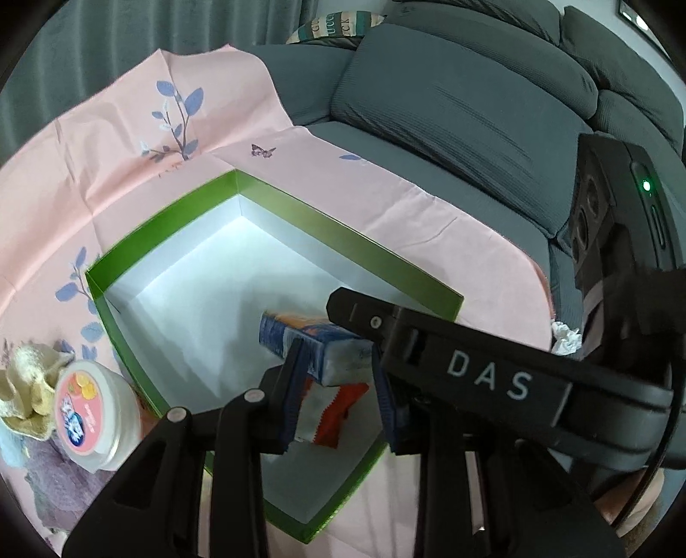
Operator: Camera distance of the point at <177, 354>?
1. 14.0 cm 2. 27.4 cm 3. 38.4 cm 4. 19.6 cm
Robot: 4.
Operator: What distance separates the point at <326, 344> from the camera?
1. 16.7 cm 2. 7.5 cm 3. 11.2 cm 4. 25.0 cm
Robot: 3.
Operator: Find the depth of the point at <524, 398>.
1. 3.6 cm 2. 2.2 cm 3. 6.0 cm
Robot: 1.
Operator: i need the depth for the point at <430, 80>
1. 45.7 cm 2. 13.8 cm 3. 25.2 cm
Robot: 1.
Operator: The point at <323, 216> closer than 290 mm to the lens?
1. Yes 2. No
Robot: 1.
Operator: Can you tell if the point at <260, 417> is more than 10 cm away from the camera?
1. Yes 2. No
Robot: 2.
